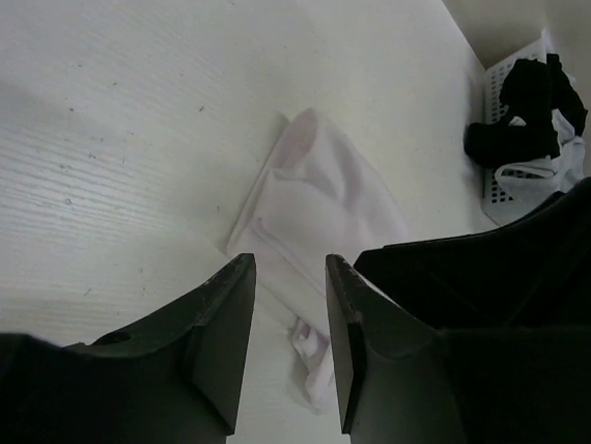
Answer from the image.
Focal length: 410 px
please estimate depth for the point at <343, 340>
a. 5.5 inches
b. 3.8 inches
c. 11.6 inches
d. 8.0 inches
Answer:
b
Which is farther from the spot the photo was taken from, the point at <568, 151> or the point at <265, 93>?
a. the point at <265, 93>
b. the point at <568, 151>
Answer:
b
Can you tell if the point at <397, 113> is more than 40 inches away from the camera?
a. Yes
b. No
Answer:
b
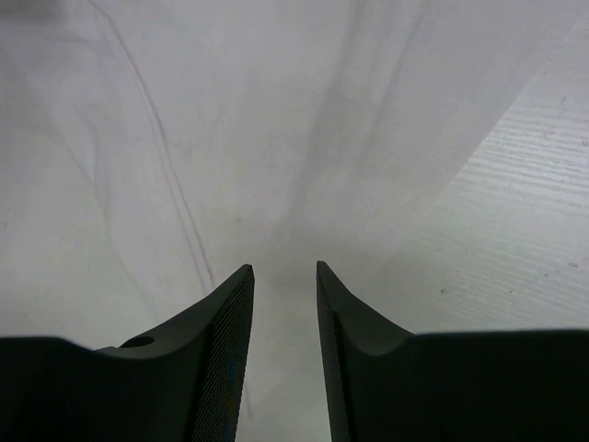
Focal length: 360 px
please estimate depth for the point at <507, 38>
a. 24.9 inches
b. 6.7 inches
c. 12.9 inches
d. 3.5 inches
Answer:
b
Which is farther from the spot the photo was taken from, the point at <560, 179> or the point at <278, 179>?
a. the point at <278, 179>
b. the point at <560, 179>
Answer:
a
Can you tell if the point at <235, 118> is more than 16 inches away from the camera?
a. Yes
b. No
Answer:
b
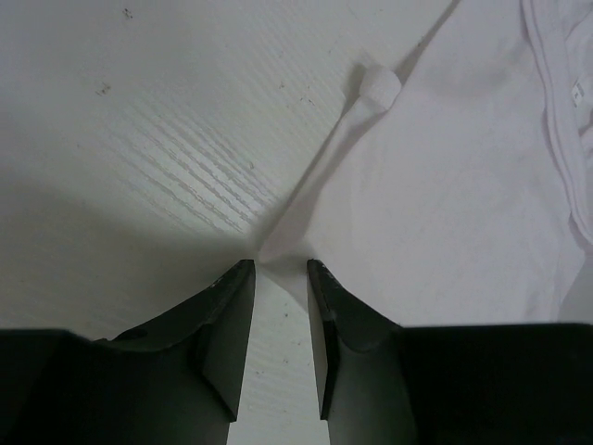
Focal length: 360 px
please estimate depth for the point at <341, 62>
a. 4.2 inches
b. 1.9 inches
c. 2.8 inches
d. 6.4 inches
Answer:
d
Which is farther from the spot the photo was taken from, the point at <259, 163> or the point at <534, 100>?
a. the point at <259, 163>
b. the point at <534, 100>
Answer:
b
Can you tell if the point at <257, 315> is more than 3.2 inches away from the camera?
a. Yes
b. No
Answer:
a
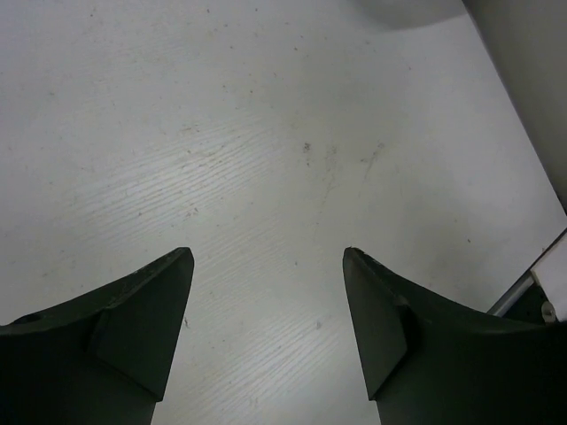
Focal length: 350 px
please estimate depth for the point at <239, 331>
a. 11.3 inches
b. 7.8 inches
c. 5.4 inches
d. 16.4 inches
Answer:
a
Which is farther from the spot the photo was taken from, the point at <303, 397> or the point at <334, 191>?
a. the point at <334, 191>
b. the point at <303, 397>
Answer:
a
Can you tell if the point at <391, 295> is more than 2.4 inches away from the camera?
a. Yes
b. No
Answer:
a
